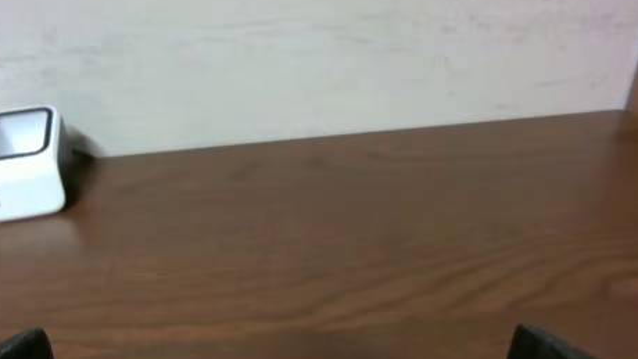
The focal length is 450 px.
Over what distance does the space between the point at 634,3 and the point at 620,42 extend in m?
0.04

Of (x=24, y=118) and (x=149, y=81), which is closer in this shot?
(x=24, y=118)

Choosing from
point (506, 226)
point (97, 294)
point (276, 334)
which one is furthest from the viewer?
point (506, 226)

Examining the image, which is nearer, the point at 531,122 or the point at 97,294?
the point at 97,294

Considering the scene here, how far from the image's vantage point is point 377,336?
12.06 inches

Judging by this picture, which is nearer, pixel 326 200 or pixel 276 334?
pixel 276 334

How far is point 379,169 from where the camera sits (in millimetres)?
518

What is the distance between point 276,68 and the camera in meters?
0.56

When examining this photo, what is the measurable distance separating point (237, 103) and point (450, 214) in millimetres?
292

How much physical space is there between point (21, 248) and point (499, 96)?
1.935 feet

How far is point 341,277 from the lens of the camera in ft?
1.18

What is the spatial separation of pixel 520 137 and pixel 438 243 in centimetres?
25.6

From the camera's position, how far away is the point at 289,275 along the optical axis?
1.191 feet

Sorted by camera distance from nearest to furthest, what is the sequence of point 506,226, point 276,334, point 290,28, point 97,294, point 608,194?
point 276,334 → point 97,294 → point 506,226 → point 608,194 → point 290,28

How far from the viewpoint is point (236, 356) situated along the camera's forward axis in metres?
0.29

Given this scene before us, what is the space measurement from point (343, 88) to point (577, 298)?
353 mm

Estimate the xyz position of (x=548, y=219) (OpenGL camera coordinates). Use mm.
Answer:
(205, -37, -424)

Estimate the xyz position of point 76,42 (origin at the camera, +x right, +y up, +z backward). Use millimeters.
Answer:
(-283, 161, -507)

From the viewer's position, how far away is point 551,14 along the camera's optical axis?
0.58 meters

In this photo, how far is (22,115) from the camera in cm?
47.7

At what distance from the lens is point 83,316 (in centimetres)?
32.3

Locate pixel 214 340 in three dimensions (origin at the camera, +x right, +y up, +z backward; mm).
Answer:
(-73, -112, -303)

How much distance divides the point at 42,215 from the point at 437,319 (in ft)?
1.33
